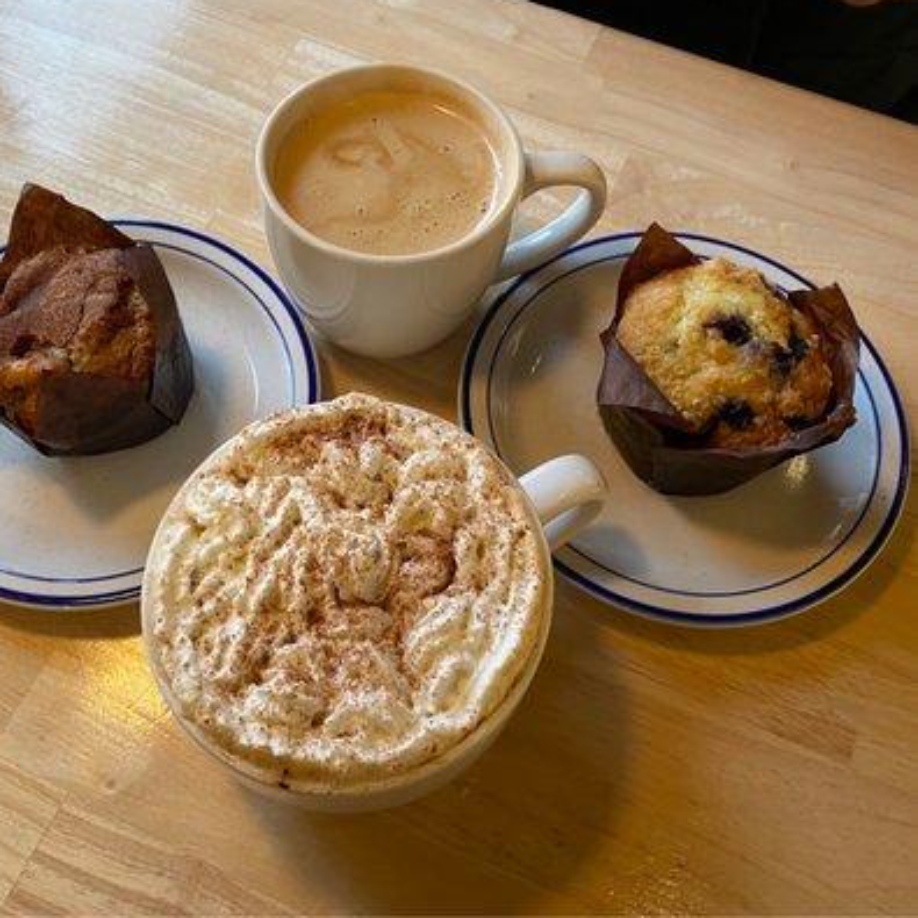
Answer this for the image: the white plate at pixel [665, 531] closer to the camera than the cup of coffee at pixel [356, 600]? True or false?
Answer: false
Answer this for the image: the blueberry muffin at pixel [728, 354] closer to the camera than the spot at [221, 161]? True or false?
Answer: true
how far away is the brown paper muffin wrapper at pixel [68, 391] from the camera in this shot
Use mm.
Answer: The distance between the lens and the brown paper muffin wrapper at pixel [68, 391] is 540 mm.
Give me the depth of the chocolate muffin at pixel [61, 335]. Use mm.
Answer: Measured from the camera, the chocolate muffin at pixel [61, 335] is 550 mm away.
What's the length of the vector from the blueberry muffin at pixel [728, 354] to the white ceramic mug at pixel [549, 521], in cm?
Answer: Measured in 3D, the distance from the blueberry muffin at pixel [728, 354] to the white ceramic mug at pixel [549, 521] is 9.2 cm.
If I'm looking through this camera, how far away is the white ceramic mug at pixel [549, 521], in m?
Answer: The white ceramic mug at pixel [549, 521] sits 0.522 m from the camera.
